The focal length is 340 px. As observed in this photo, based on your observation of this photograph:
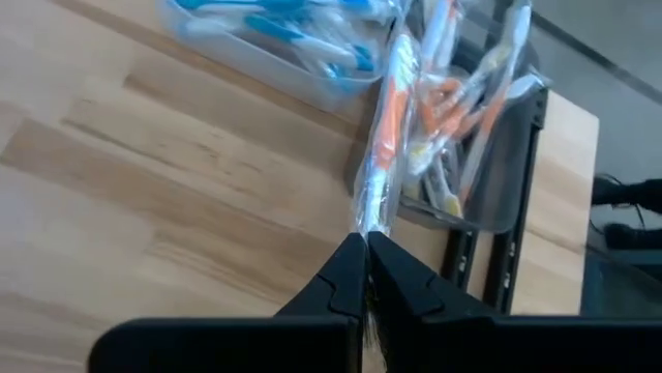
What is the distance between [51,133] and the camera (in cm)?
25.5

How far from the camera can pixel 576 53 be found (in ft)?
6.075

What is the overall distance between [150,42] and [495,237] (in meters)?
0.386

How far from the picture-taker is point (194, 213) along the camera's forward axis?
0.910ft

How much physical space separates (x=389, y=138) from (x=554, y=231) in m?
0.346

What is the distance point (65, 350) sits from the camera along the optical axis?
0.233 metres

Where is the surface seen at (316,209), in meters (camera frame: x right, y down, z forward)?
(-0.020, 0.022, 0.311)

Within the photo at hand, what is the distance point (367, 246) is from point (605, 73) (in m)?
2.462

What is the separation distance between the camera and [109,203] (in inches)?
10.19

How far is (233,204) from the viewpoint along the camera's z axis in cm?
28.8

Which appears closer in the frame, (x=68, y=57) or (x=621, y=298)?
(x=68, y=57)

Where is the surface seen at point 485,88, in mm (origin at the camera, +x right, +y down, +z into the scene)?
(132, -87, 298)

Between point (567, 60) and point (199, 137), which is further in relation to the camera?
point (567, 60)

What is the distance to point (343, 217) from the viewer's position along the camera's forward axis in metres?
0.319

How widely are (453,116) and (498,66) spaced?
6.8cm

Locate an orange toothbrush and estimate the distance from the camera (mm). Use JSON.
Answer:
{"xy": [386, 140], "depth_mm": 148}

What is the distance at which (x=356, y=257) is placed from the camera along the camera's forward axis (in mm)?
84

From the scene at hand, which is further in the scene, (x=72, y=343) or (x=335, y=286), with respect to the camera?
(x=72, y=343)
